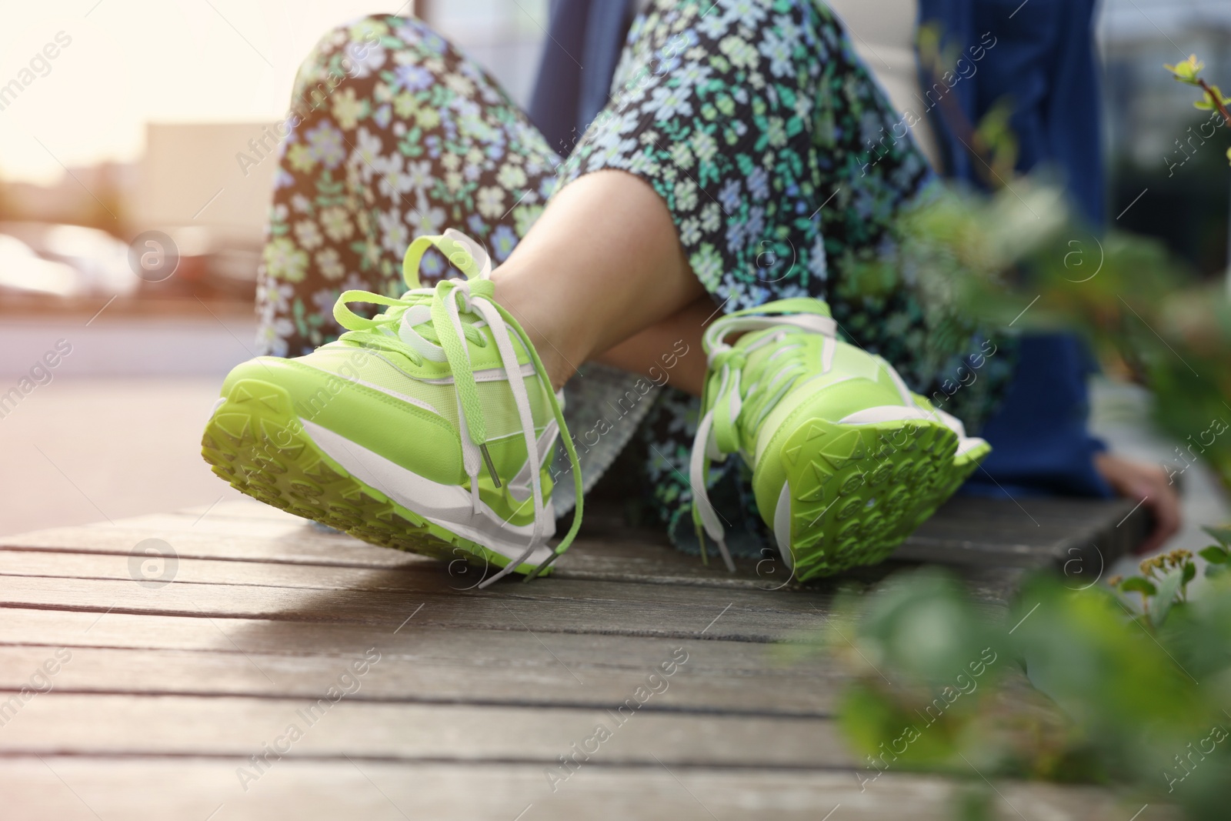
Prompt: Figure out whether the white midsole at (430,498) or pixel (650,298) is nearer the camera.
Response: white midsole at (430,498)

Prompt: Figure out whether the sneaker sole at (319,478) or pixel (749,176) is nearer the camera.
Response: sneaker sole at (319,478)

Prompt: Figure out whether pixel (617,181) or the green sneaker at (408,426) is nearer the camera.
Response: green sneaker at (408,426)

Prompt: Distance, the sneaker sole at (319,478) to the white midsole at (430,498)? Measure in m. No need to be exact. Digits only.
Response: 0.07

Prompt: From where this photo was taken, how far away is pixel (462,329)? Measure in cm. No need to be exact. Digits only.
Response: 89

